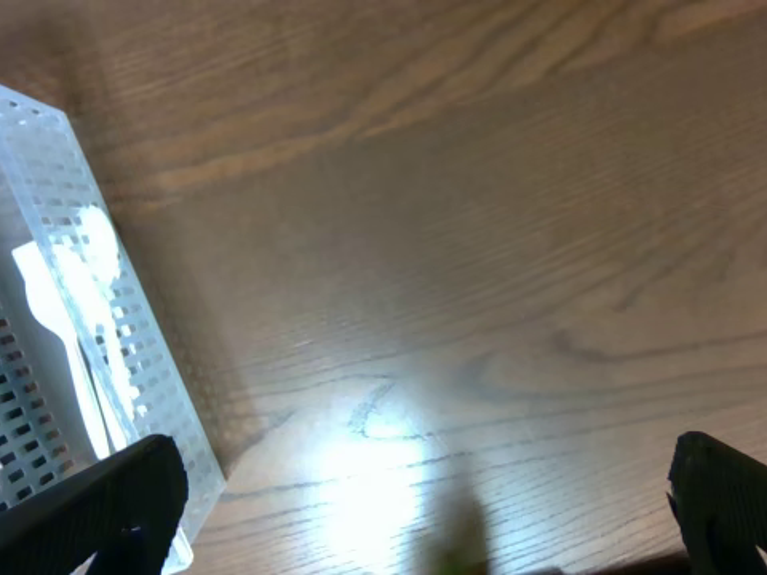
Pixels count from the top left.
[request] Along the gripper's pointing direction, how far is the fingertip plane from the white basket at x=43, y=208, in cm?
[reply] Around 23.2 centimeters forward.
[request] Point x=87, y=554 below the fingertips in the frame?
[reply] Yes.
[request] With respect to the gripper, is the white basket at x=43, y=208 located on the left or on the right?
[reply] The white basket at x=43, y=208? left.
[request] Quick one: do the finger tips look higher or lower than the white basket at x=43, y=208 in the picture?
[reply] The finger tips are lower in the picture.
